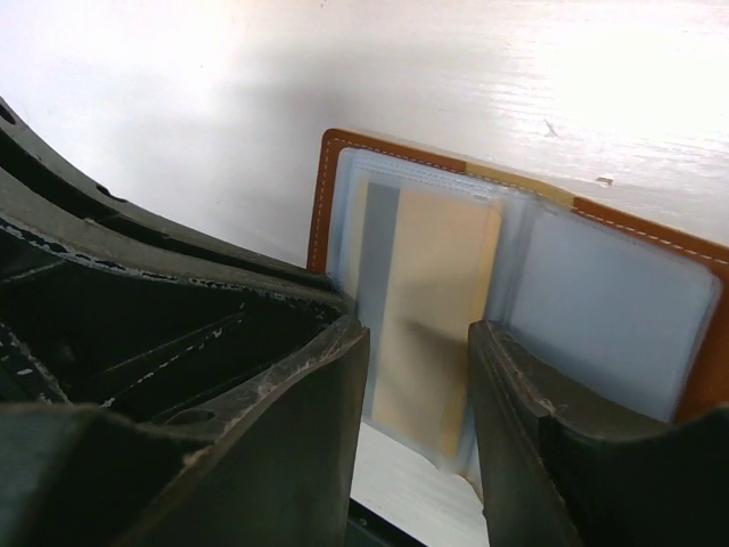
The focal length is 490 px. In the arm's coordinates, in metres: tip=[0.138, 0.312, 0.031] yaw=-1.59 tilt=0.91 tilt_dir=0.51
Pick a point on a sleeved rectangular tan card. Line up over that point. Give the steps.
Sleeved rectangular tan card: at (439, 262)
Where the gripper would land: (443, 322)
Gap right in the picture ~ -0.001 m
Gap up in the picture ~ 0.020 m
Picture right, in the arm's axes = (cos(yaw), sin(yaw)) = (cos(-1.59), sin(-1.59)) = (-0.019, -1.000)
Picture up, in the arm's axes = (-sin(yaw), cos(yaw)) = (1.000, -0.019)
Move = gap right * picture right + gap up * picture up = -0.001 * (-0.019, -1.000) + 0.020 * (1.000, -0.019) = (0.020, 0.001) m
New position = tip + move = (0.138, 0.312) + (0.020, 0.001) = (0.158, 0.313) m
Distance to move = sqrt(0.020**2 + 0.001**2) = 0.02002 m
Already lined up (within 0.02 m)? 0.02002 >= 0.02, so no
